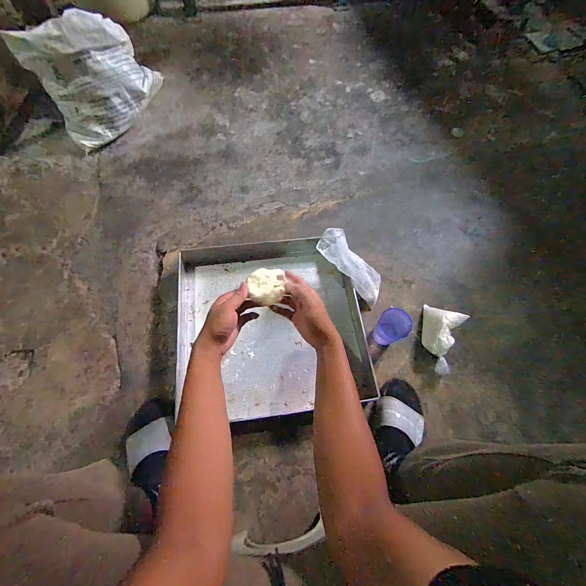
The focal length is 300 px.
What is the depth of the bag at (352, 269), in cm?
78.5
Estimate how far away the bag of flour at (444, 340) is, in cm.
76.6
